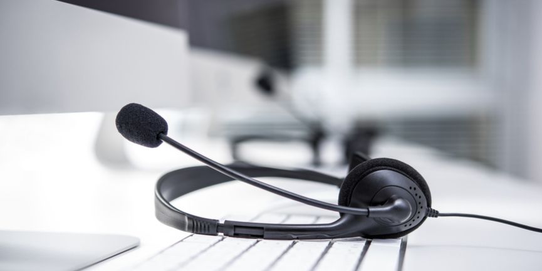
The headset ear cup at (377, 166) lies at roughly 16.5 in from the camera.
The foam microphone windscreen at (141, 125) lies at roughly 16.2 in from the camera.
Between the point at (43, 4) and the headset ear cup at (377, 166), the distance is 9.5 in.
